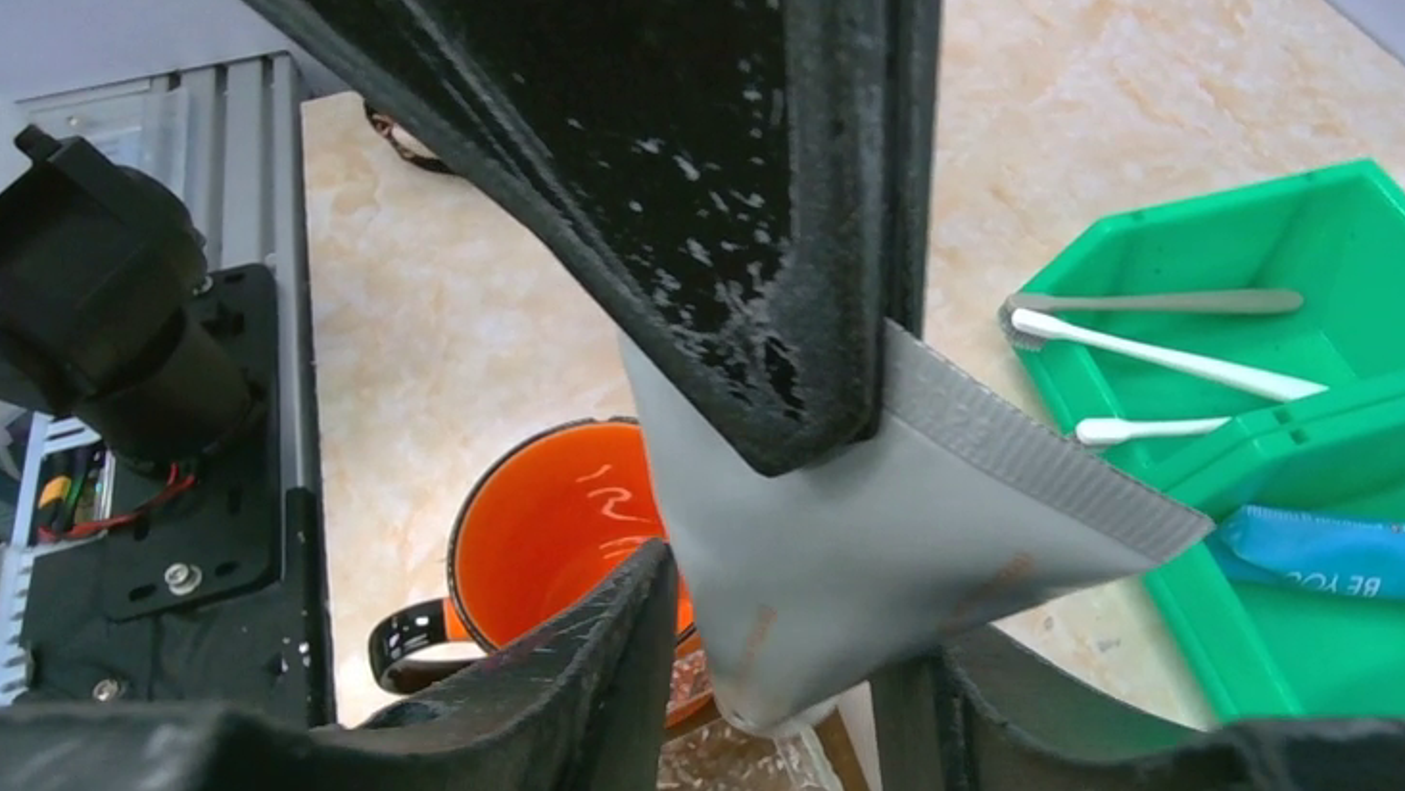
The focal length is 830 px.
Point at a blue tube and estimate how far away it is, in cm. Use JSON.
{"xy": [1281, 548], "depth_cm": 33.3}
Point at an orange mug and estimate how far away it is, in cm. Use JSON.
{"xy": [557, 513], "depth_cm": 28.9}
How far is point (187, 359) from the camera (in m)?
0.358
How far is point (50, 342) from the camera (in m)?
0.292
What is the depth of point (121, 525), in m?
0.372
